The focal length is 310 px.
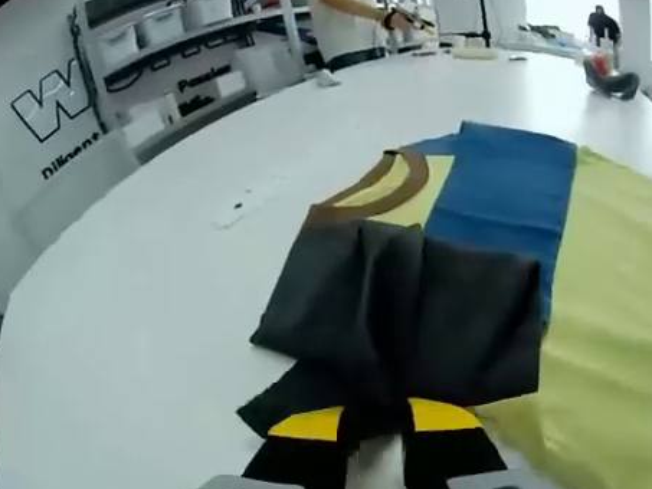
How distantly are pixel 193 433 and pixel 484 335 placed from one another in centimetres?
15.8

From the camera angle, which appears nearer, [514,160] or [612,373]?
[612,373]

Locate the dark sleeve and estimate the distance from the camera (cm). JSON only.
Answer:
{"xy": [396, 302], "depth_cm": 13.3}

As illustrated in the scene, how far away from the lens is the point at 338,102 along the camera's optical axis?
1.944ft

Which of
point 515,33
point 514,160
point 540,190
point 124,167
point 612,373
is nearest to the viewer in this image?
point 612,373

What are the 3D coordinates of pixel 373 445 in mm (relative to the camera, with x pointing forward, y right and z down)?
(108, 18, 85)

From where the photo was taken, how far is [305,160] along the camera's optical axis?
36.5cm

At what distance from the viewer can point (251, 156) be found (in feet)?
1.45

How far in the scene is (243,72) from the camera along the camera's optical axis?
182.1 cm

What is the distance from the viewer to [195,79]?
2.17m

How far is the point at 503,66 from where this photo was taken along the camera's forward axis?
73.6 cm

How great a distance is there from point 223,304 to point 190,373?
0.06 m

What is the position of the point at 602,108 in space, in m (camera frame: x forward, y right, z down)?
(0.367, 0.524, -0.289)

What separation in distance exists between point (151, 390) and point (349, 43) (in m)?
1.43

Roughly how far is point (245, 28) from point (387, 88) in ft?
8.20

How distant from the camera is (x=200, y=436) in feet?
0.43

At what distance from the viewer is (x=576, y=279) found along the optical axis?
0.14 meters

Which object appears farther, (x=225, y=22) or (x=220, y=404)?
(x=225, y=22)
